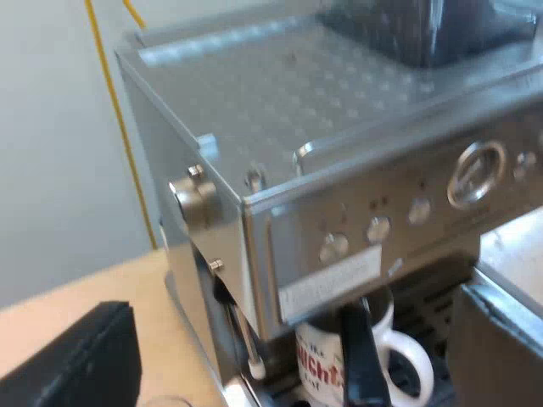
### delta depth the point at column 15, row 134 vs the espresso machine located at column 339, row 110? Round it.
0.61 m.

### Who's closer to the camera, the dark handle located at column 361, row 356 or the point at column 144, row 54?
The dark handle located at column 361, row 356.

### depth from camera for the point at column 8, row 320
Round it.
0.62 m.

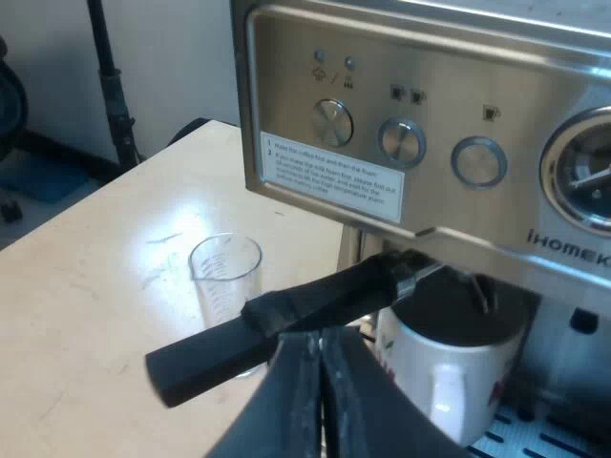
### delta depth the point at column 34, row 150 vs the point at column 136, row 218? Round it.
1.35 m.

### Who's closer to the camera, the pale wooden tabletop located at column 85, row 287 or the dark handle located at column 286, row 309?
The dark handle.

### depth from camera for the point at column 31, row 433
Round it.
0.43 m.

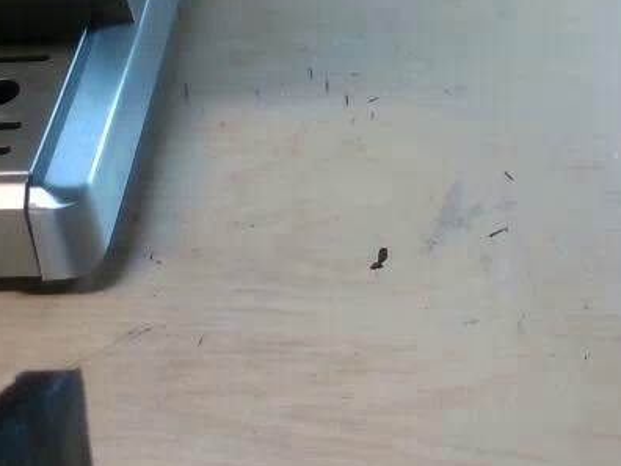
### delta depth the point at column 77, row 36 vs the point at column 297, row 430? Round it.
0.09 m.

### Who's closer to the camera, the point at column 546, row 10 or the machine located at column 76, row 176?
The machine located at column 76, row 176.

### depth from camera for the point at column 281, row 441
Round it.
0.37 m.

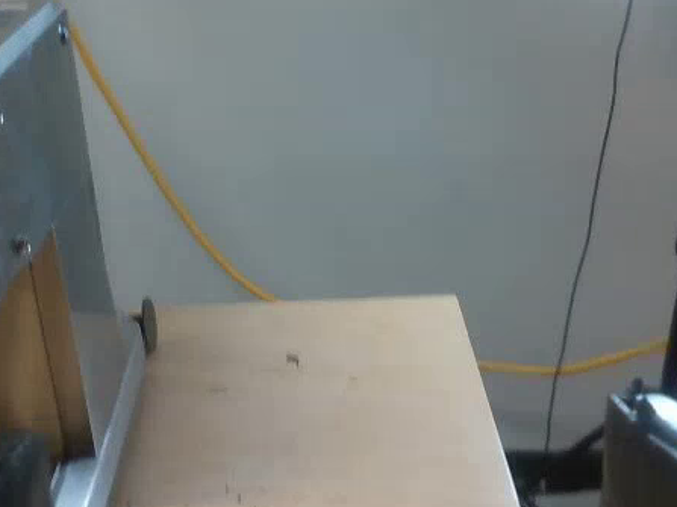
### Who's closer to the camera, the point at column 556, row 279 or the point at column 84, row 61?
The point at column 84, row 61.

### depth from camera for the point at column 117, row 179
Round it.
1.28 m.

